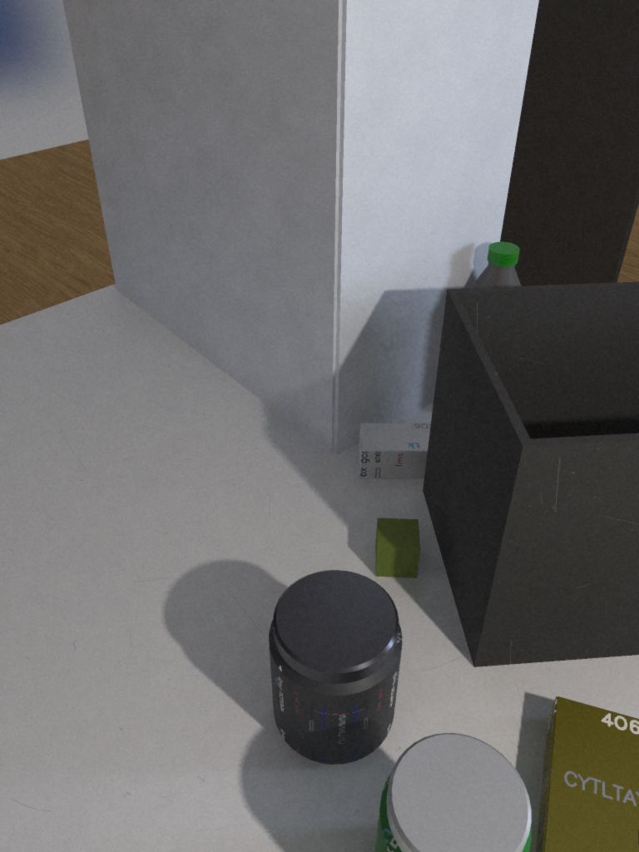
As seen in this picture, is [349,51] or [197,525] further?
[197,525]

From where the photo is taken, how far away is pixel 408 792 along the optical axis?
37.5cm

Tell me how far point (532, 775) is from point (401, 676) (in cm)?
11.2

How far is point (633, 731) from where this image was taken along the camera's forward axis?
0.490m

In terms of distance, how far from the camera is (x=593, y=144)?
2293 mm

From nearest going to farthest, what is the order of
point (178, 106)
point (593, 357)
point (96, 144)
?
point (593, 357) < point (178, 106) < point (96, 144)

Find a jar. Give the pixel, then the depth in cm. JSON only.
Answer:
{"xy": [334, 666], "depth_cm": 43.9}

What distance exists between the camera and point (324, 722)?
18.31 inches

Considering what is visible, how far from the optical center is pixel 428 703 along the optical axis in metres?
0.539

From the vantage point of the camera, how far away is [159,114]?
0.765 metres

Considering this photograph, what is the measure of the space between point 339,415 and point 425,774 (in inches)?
15.88

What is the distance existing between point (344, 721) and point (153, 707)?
0.512 feet

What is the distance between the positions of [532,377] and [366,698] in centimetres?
32.2

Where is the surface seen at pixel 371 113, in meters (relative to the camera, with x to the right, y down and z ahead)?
(0.041, -0.246, 0.574)

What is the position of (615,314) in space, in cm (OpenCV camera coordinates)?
(24.6, -9.3, 60.6)

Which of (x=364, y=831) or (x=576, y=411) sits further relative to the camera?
(x=576, y=411)

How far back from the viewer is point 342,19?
1.708ft

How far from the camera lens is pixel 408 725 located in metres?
0.525
